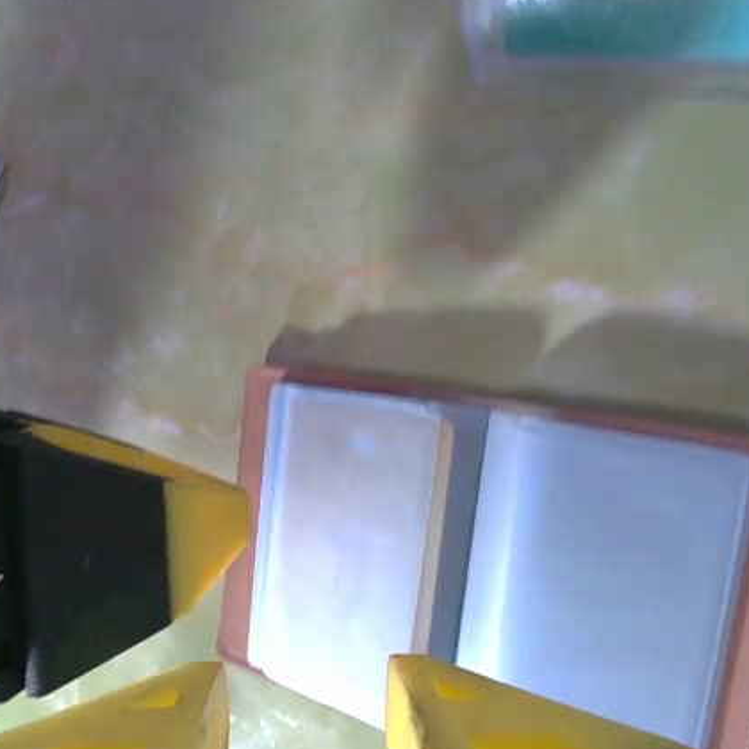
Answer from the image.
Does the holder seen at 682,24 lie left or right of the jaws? right
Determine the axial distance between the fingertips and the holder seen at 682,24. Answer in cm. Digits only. 10.5
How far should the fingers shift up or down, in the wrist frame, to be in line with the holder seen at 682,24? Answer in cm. 8.8 up
